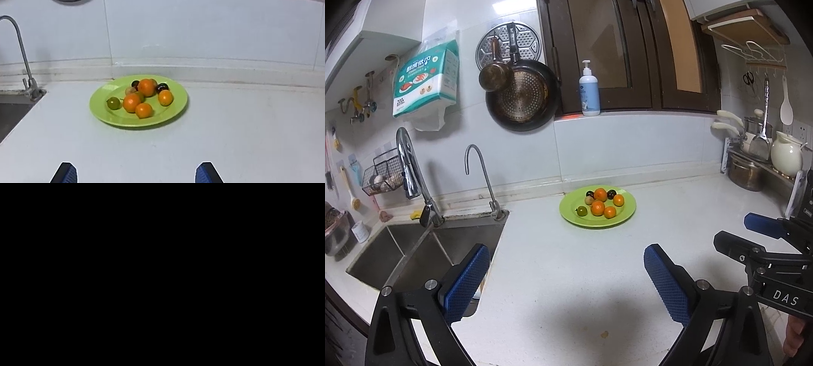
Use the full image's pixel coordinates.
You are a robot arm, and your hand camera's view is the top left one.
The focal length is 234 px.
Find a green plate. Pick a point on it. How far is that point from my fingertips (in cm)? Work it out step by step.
Where the fingertips would meet: pixel (137, 167), depth ≈ 12.9 cm
Green plate: pixel (173, 112), depth ≈ 46.0 cm
Ahead = object depth - fingertip depth = 46.0 - 12.9 = 33.1 cm
Right of the fingertips ≈ 7.3 cm
Down from the fingertips ≈ -1.7 cm
Straight-line distance = sqrt(ahead^2 + right^2 + down^2) = sqrt(33.1^2 + 7.3^2 + (-1.7)^2) = 33.9 cm
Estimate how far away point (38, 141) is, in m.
0.442
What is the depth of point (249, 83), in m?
0.571
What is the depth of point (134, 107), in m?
0.476
